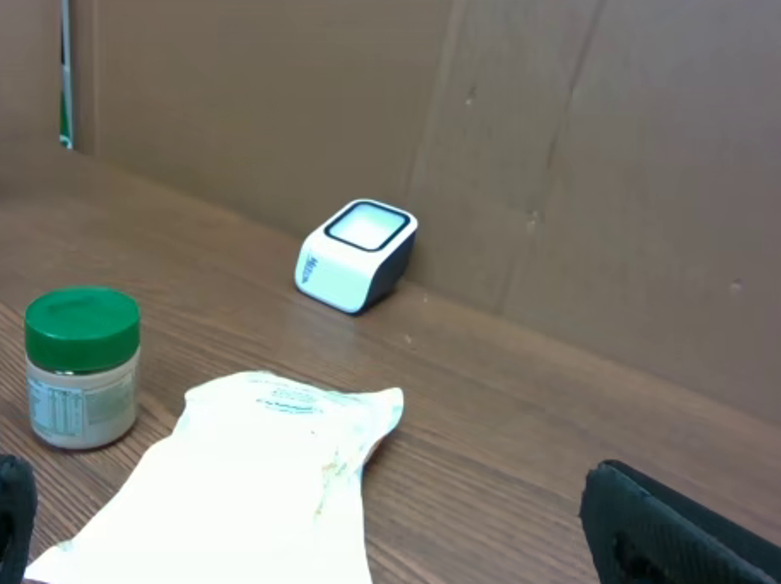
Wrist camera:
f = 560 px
The white pouch at (233, 516) is at a depth of 28.9 centimetres.
In terms of distance to the camera, between the green lid at (81, 318) and the white barcode scanner at (354, 251) the larger belongs to the white barcode scanner.
The true width of the white barcode scanner at (354, 251) is 10.9 centimetres.
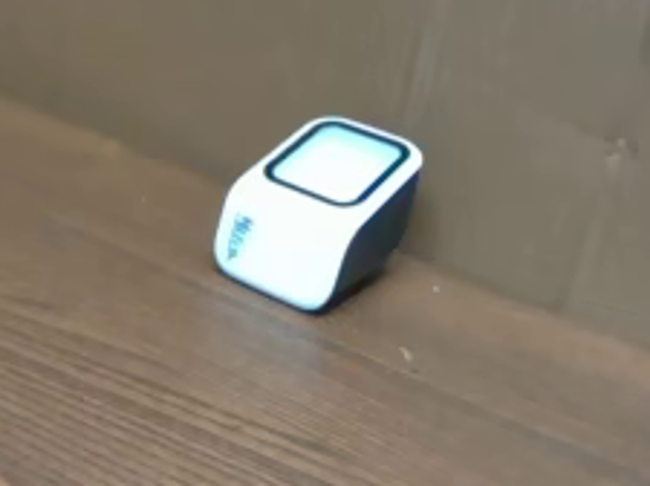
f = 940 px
The white barcode scanner at (316, 206) is at a depth of 56.8 centimetres.
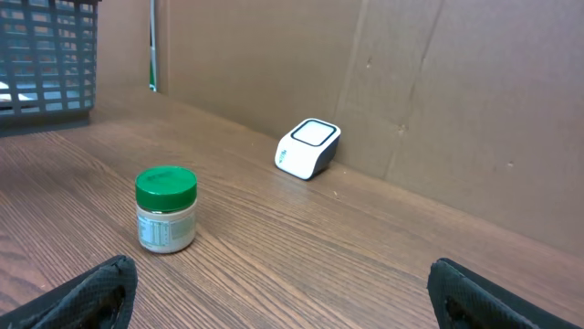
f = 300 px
The white barcode scanner at (307, 146) is at a depth of 56.8 centimetres.
